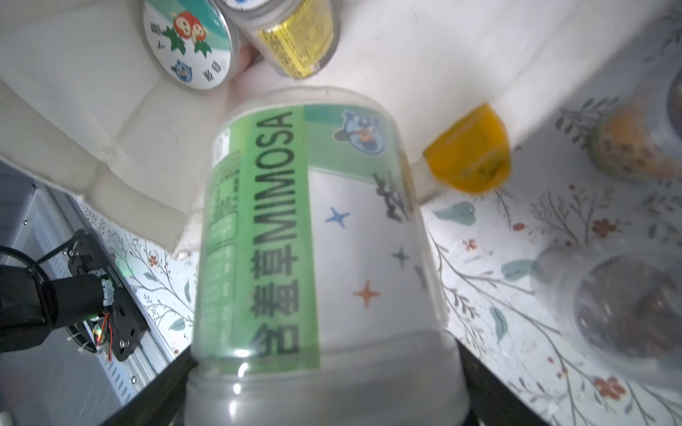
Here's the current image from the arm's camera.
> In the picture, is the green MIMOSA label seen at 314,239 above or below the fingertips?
In the picture, the green MIMOSA label seen at 314,239 is above the fingertips.
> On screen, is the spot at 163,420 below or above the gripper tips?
The spot at 163,420 appears below the gripper tips in the image.
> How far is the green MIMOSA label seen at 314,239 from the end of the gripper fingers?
The green MIMOSA label seen at 314,239 lies roughly 5.3 centimetres from the fingertips.
